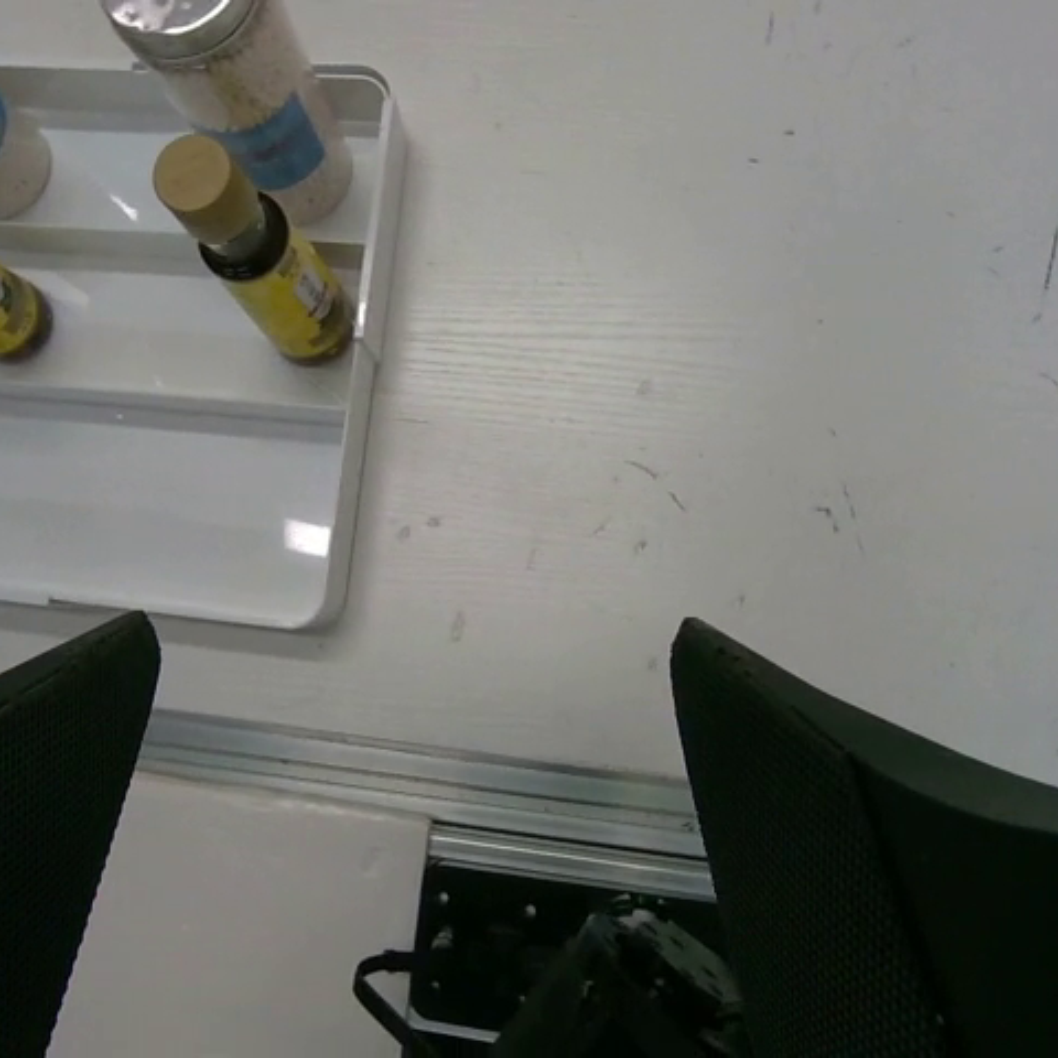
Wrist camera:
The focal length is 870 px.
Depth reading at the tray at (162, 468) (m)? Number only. 0.436
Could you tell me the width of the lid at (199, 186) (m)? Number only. 0.025
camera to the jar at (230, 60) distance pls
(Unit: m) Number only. 0.314
